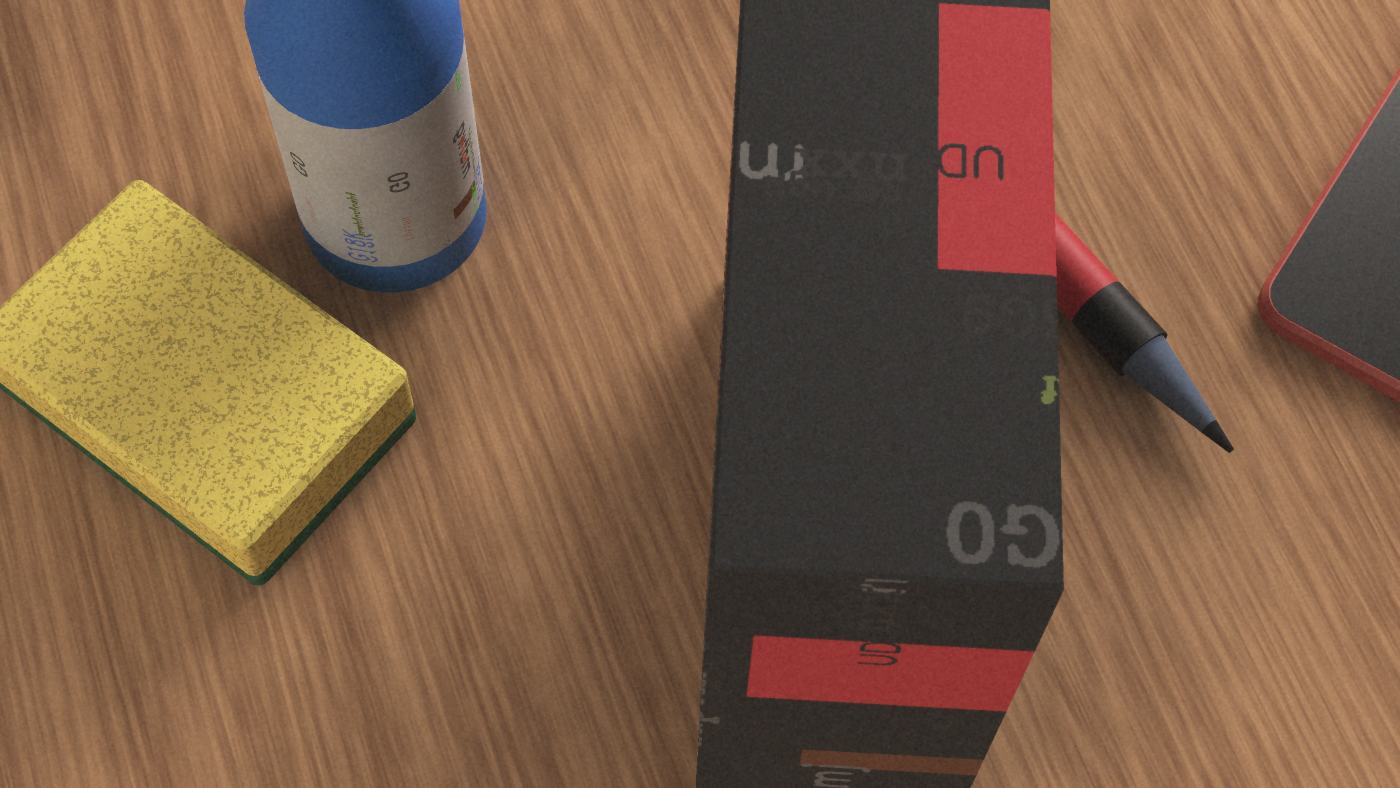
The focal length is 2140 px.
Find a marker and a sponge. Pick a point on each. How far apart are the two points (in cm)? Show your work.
Marker: at (1125, 332), depth: about 59.0 cm
Sponge: at (200, 380), depth: about 56.5 cm
Difference in the image plane: about 24.9 cm
Depth difference = 59.0 - 56.5 = 2.5 cm
Straight-line distance = sqrt(difference in the image plane^2 + depth difference^2) = sqrt(24.9^2 + 2.5^2) = 25.0 cm
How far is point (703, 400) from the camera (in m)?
0.597
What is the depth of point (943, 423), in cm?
38.0
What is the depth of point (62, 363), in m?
0.566
